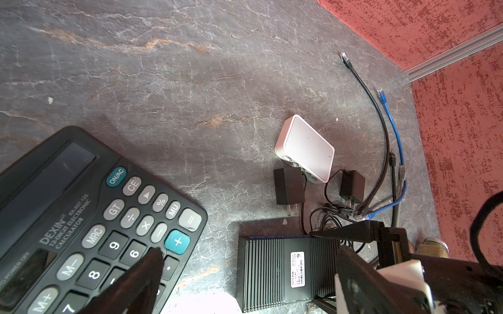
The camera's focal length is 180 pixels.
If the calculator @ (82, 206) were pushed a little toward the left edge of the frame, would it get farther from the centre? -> Yes
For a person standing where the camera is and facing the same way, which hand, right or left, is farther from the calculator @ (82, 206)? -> Right
